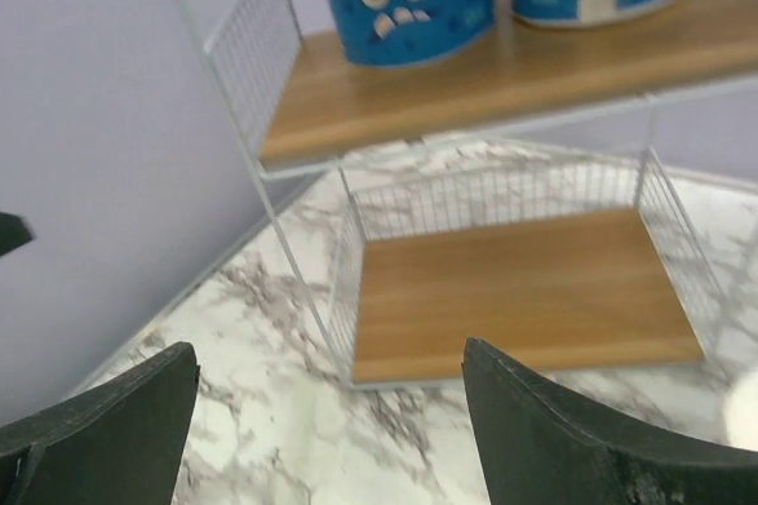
Would the blue roll at (398, 20) remain out of reach after the fingertips travel 560 millimetres straight toward it? Answer: no
Horizontally in the photo, is the path from the blue roll at (398, 20) to the blue-wrapped paper towel roll at (555, 0) to the right or to the left? Answer: right
Does a forward move of 100 millimetres leave the gripper's fingertips short of the blue-wrapped paper towel roll at (555, 0)? Answer: yes
